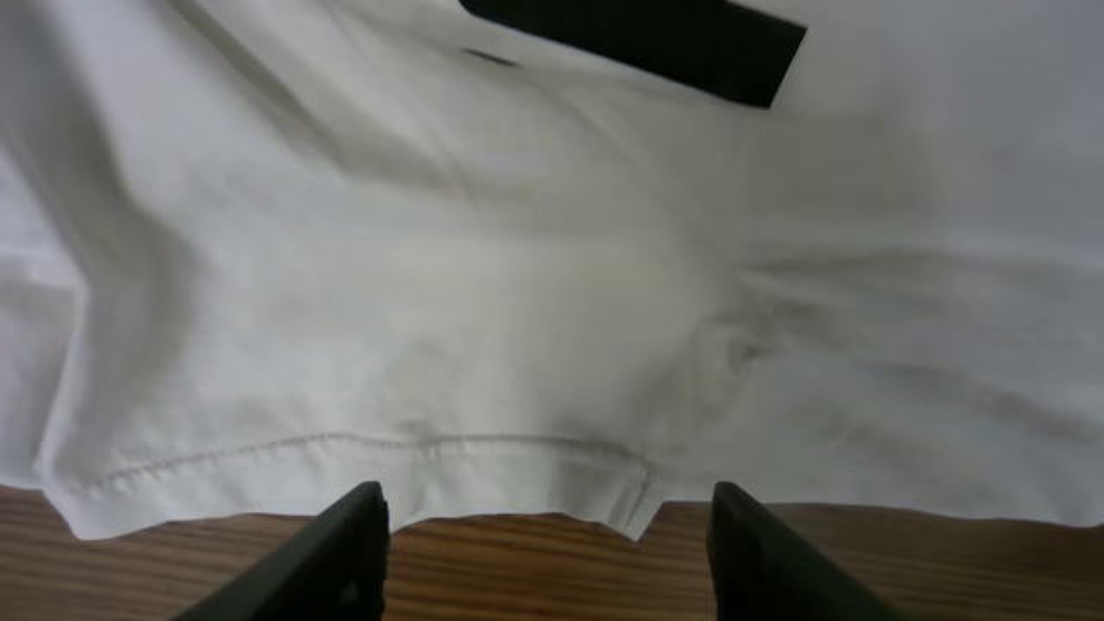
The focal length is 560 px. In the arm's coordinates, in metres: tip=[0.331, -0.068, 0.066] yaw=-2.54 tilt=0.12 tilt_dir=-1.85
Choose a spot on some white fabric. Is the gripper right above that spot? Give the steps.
White fabric: at (542, 285)
Where the gripper would land: (526, 328)
Error right in the picture ≈ 0.005 m
Error up in the picture ≈ 0.014 m
Picture right, in the arm's axes = (cos(yaw), sin(yaw)) = (cos(-2.54), sin(-2.54)) = (-0.824, -0.566)
Picture up, in the arm's axes = (-sin(yaw), cos(yaw)) = (0.566, -0.824)
Move = error right · picture right + error up · picture up = 0.005 · (-0.824, -0.566) + 0.014 · (0.566, -0.824) = (0.004, -0.014) m
Target = tip + move = (0.331, -0.068) + (0.004, -0.014) = (0.335, -0.082) m
Length of the move = √(0.004² + (-0.014)²) = 0.015 m
Lined up (within 0.02 m)? 0.015 < 0.02, so yes
